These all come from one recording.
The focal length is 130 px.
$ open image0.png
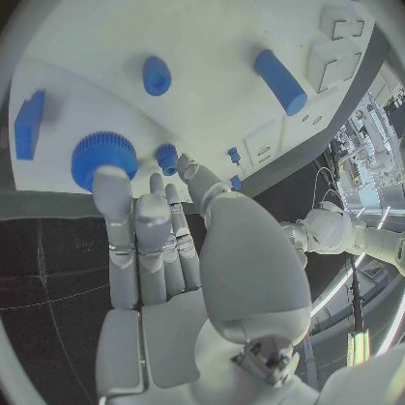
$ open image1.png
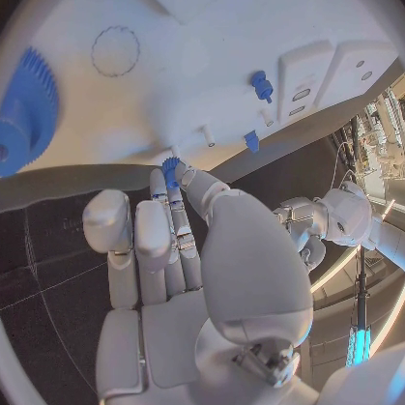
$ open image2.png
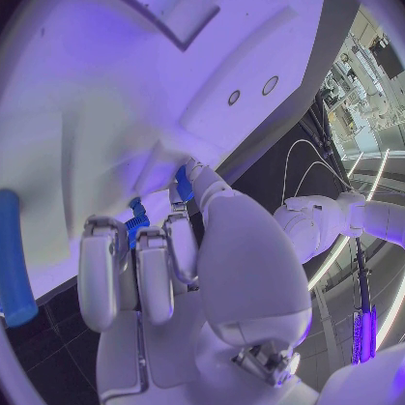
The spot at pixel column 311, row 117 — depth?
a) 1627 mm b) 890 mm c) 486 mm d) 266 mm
c) 486 mm
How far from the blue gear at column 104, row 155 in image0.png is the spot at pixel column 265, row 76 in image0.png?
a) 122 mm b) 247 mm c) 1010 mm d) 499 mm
a) 122 mm
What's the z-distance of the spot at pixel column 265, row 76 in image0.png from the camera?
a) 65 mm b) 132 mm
a) 65 mm
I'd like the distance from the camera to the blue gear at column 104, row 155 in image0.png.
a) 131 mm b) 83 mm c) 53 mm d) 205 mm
b) 83 mm
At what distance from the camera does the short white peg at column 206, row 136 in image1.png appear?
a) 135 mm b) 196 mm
a) 135 mm
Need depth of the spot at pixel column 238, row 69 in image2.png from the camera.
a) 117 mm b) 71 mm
b) 71 mm
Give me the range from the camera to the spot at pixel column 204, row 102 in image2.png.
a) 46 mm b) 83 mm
b) 83 mm
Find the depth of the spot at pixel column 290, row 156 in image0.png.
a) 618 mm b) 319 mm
b) 319 mm
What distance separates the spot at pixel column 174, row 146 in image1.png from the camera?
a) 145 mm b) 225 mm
a) 145 mm
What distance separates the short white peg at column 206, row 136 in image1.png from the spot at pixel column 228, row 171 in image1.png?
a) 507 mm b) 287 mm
b) 287 mm
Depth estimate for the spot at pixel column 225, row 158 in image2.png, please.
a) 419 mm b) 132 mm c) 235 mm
c) 235 mm
